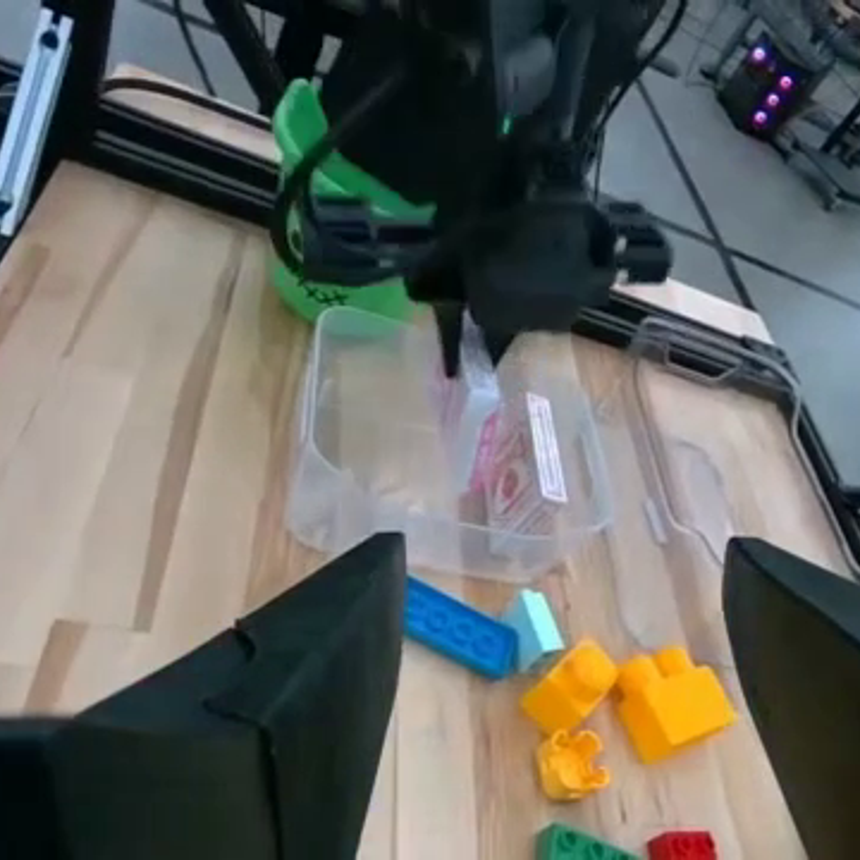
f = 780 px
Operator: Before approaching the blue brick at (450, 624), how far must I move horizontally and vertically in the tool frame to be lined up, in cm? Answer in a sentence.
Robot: To line the gripper up with the blue brick at (450, 624) in its own frame, it should move 3.8 cm to the left and 21.7 cm down.
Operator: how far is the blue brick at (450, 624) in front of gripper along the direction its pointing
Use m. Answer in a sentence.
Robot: The forward distance from the fingertips along the gripper's pointing direction to the blue brick at (450, 624) is 0.302 m.
